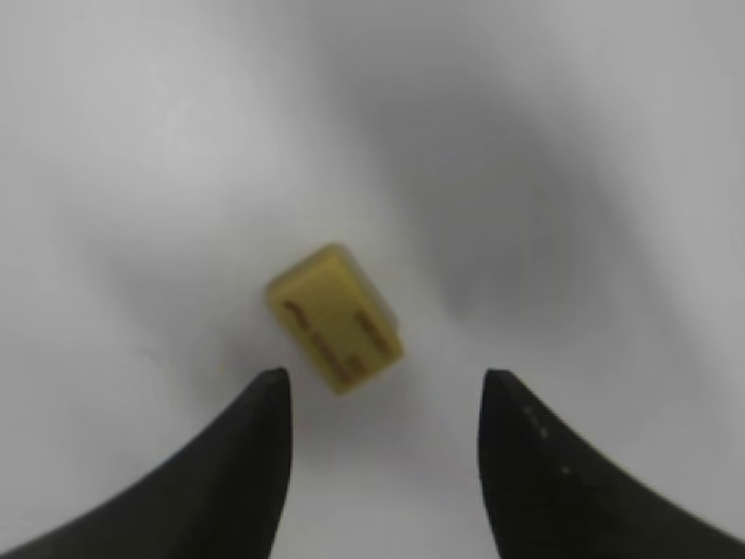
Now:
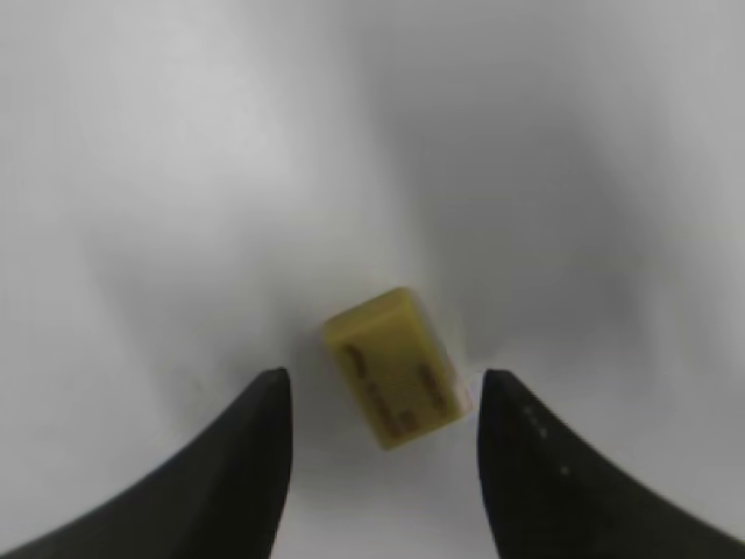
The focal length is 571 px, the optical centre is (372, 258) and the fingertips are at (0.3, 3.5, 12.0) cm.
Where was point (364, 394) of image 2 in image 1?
[310, 344]
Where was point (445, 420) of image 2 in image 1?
[387, 362]
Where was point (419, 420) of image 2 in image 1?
[365, 364]
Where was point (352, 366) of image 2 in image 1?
[293, 320]
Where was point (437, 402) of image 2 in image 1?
[378, 344]
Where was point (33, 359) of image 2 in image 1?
out of view
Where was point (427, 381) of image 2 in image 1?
[366, 326]
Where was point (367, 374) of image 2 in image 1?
[309, 325]
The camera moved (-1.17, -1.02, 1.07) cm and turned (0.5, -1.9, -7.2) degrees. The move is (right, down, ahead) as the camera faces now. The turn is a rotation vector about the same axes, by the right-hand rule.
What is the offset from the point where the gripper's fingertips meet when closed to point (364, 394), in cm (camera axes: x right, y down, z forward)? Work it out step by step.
Same point in image 1: (310, 344)
Lens distortion: small
With the camera's turn undone = (310, 344) rotated by (-0.5, 1.9, 7.2) degrees = (318, 342)
Shift in y = 342 - 394 = -52 px
Pixels from centre = 342 - 258 = 84 px
Depth = (focal length * move down - pixels from centre * move ahead) / shift = (571 * (-1.02) - 84 * 1.07) / (-52) = (-582.42 - 89.88) / (-52) = -672.3 / (-52) = 12.9 cm
Right of the camera = (x - centre x) * depth / focal length = (364 - 372) * 12.9 / 571 = -0.2 cm
Down from the camera = (y - centre y) * depth / focal length = (394 - 258) * 12.9 / 571 = 3.1 cm
Offset = (right, down, depth) - fingertips = (-0.2, 3.1, 12.9) - (0.3, 3.5, 12.0) = (-0.5, -0.4, 0.9) cm
Would the fingertips close on that exact spot? maybe
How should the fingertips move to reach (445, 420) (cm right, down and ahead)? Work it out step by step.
Same point in image 1: (387, 362)
Lens distortion: small
With the camera's turn undone = (387, 362) rotated by (-0.5, 1.9, 7.2) degrees = (392, 370)
Shift in x = 392 - 445 = -53 px
Pixels from centre = 392 - 372 = 20 px
Depth = (focal length * move right - pixels from centre * move ahead) / shift = (571 * (-1.17) - 20 * 1.07) / (-53) = (-668.07 - 21.4) / (-53) = -689.47 / (-53) = 13.0 cm
Right of the camera = (x - centre x) * depth / focal length = (445 - 372) * 13.0 / 571 = 1.7 cm
Down from the camera = (y - centre y) * depth / focal length = (420 - 258) * 13.0 / 571 = 3.7 cm
Offset = (right, down, depth) - fingertips = (1.7, 3.7, 13.0) - (0.3, 3.5, 12.0) = (1.4, 0.2, 1.0) cm
Would the fingertips close on that exact spot? maybe
